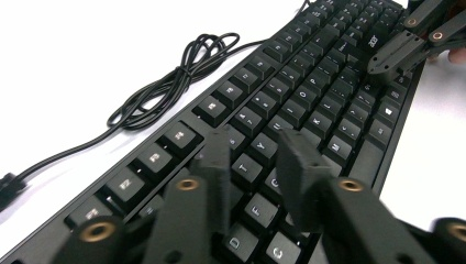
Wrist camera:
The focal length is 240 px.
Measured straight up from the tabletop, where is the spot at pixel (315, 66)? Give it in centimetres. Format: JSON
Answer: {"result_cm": 1.6}
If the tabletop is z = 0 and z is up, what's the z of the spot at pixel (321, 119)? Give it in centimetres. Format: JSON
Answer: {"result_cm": 1.9}
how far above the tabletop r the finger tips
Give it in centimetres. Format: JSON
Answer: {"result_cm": 4.3}
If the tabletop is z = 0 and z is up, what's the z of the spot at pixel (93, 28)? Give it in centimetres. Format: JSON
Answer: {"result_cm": 0.0}
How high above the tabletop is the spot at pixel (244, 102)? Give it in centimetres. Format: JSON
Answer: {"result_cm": 1.8}
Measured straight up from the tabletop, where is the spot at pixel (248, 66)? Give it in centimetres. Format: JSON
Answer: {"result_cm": 2.0}
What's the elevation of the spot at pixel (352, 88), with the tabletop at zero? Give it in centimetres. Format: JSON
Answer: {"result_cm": 1.8}
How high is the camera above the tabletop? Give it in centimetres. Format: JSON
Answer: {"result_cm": 13.9}
